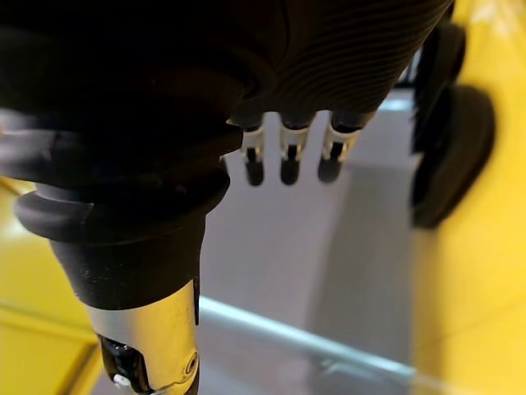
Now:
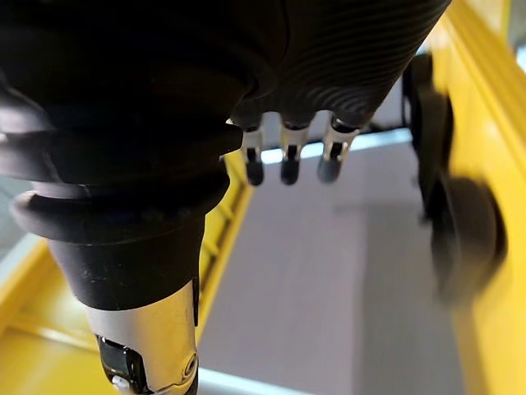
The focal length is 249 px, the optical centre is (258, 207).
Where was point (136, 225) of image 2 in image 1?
on the gripper
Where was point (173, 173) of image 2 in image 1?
on the gripper
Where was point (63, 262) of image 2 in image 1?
on the gripper
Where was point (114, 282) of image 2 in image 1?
on the gripper
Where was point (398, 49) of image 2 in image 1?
on the gripper
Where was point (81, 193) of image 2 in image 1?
on the gripper
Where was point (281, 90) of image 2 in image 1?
on the gripper
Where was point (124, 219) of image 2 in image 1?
on the gripper
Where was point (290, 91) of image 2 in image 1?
on the gripper
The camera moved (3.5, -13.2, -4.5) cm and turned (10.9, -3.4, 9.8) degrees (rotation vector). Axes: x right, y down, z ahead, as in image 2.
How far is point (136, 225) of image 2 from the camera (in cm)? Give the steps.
In image 1: it moves with the camera, so can't triangulate
Depth ≈ 5.5 cm
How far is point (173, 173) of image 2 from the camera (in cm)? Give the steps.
In image 1: it moves with the camera, so can't triangulate
Depth ≈ 5.7 cm
